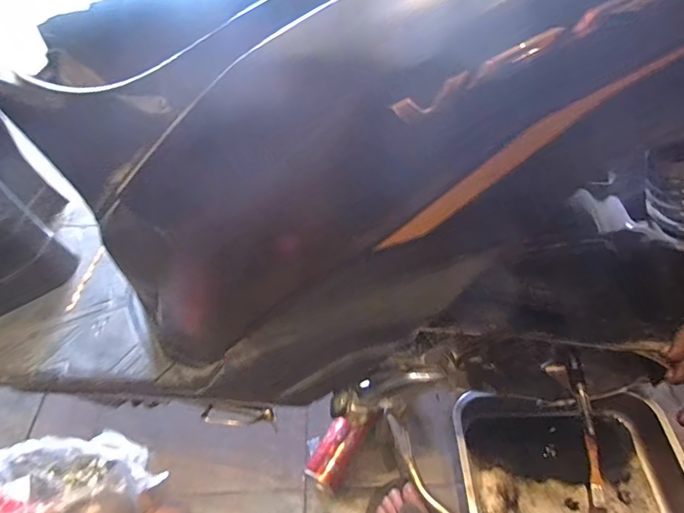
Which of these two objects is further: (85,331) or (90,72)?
(85,331)

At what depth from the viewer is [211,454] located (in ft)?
2.729

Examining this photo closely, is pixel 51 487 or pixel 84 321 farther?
pixel 51 487

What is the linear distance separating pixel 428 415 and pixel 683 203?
602 millimetres

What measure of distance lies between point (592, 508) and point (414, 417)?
0.321m

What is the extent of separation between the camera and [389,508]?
0.715 meters

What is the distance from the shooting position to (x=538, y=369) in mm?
675

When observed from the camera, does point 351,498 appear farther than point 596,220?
Yes

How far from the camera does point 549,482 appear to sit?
2.479ft

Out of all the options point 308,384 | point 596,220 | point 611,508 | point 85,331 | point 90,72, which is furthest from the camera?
point 611,508

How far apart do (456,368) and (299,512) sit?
1.238 feet

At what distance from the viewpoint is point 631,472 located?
77.2cm

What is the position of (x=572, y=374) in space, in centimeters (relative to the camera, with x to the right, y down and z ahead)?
(29.9, 15.5, 56.9)

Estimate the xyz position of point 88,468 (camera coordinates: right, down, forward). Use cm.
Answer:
(-44.1, 37.1, 76.5)

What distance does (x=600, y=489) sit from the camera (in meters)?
0.742

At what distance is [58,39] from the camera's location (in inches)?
19.64

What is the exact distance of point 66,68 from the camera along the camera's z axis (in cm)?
50.5

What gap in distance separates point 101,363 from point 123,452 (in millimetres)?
317

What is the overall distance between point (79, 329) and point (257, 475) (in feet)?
1.365

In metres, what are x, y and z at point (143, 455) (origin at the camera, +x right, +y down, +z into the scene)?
(-0.361, 0.364, 0.799)

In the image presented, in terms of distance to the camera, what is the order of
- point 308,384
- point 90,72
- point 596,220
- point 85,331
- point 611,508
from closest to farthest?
point 596,220
point 308,384
point 90,72
point 85,331
point 611,508

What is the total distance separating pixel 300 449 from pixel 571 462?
1.594 feet

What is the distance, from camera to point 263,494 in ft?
2.603
